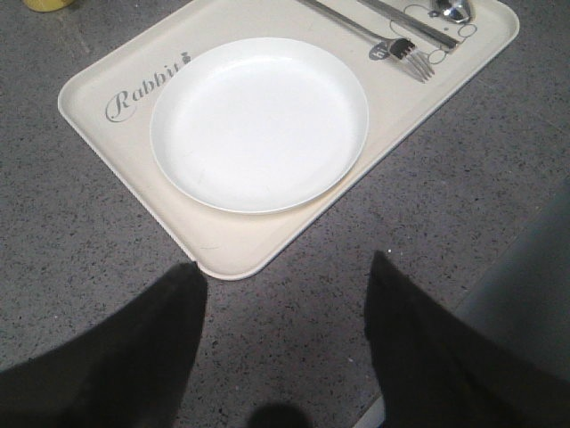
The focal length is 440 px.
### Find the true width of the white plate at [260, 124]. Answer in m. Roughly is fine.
0.18 m.

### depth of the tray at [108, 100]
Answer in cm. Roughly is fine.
41 cm.

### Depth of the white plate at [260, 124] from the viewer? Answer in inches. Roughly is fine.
15 in.

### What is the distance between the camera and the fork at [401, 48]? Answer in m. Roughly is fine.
0.40 m.

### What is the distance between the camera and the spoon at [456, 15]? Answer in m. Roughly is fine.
0.44 m.

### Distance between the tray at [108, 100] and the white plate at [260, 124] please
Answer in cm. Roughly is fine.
15 cm.

